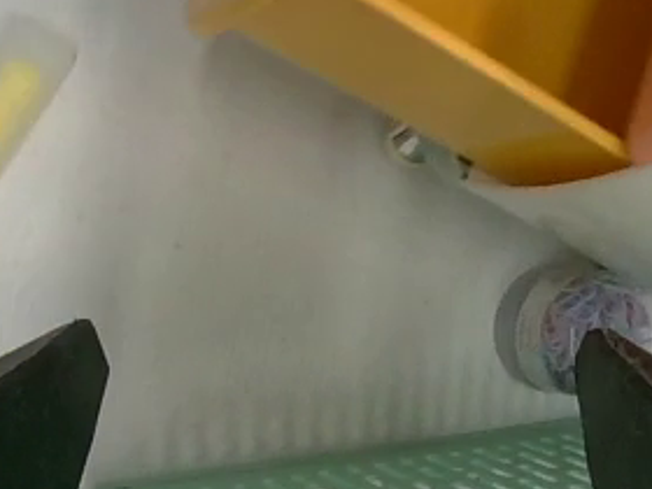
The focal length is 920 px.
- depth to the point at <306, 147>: 0.383 m
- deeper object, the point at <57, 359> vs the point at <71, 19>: The point at <71, 19>
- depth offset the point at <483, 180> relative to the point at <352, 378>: -0.092 m
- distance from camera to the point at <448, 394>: 0.411 m
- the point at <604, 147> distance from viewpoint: 0.233 m
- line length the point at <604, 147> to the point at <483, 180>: 0.070 m
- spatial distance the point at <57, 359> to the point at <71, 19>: 0.240 m
